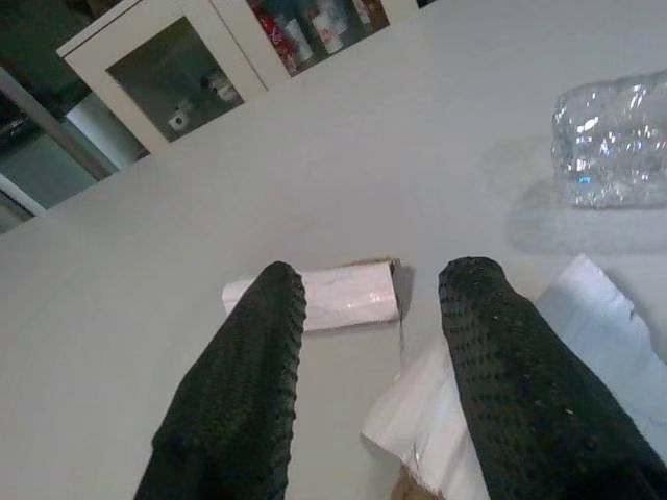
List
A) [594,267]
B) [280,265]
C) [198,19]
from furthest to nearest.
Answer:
[198,19]
[594,267]
[280,265]

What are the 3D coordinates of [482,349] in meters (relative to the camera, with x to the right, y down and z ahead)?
(0.025, 0.017, 0.074)

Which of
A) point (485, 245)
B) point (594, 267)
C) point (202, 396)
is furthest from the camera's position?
point (485, 245)

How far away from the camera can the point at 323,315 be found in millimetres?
207

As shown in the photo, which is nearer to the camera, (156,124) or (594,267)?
(594,267)

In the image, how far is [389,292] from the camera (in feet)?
0.64

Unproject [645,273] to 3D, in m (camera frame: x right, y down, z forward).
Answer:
(0.116, 0.008, 0.158)

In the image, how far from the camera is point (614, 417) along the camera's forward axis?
57mm

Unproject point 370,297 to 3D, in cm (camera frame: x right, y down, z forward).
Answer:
(1.6, 2.2, 19.8)

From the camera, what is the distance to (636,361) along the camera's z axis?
12.8cm

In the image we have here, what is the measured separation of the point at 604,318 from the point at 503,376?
90 millimetres

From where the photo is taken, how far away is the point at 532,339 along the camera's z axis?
0.07m

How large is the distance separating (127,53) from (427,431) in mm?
1030

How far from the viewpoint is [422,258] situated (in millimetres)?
219

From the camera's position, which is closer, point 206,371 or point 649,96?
point 206,371

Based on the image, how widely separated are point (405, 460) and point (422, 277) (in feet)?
0.30

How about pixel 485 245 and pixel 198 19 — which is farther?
pixel 198 19

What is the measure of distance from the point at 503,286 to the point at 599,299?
78mm

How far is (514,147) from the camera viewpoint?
24.1cm

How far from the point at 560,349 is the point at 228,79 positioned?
997 millimetres

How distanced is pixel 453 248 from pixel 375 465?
108 mm

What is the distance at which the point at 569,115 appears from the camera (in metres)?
0.17

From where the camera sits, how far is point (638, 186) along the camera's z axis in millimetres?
164
